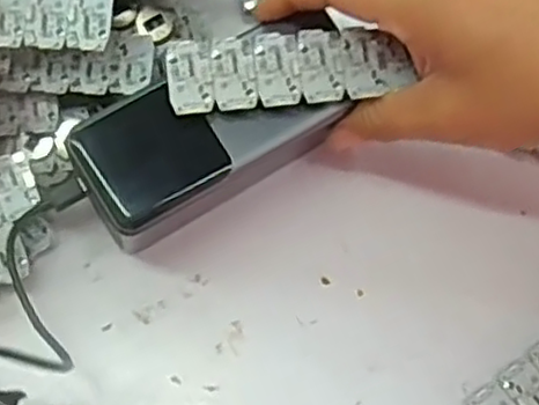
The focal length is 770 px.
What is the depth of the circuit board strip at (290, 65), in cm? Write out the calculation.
Edges: (166, 78), (408, 56)
True size ~ 10.1 cm
Size in pixels = sqrt((408 - 166)**2 + (78 - 56)**2) = 243 px
Depth = focal length * true size / size in pixels = 770 * 10.1 / 243 = 32.0 cm
